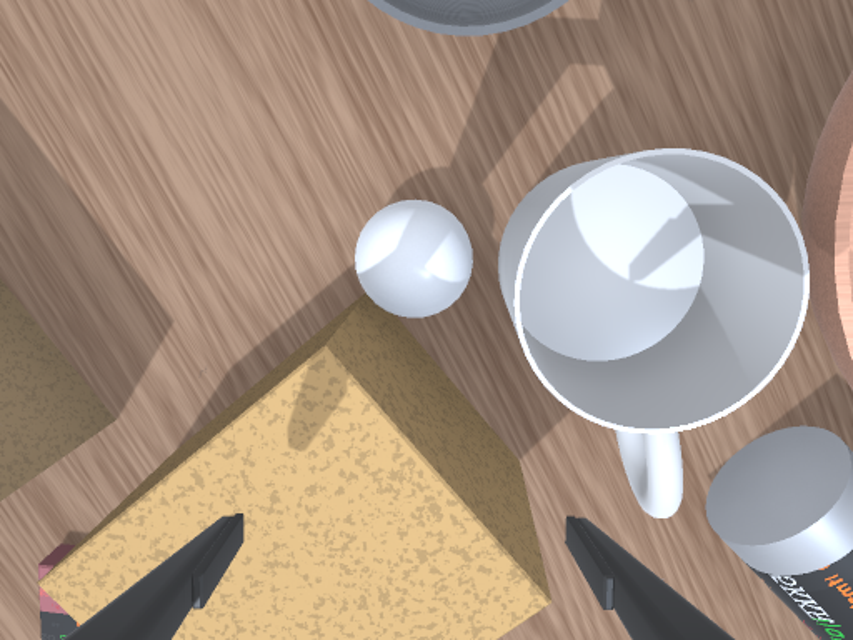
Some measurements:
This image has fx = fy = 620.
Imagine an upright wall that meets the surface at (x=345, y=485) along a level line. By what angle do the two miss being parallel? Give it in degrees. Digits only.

90

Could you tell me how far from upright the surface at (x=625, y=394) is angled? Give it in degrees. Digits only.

0

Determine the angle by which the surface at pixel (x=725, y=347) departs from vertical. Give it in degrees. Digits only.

0

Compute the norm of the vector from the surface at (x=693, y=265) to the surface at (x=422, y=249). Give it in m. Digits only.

0.101

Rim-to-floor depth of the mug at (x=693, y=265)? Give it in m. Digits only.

0.064

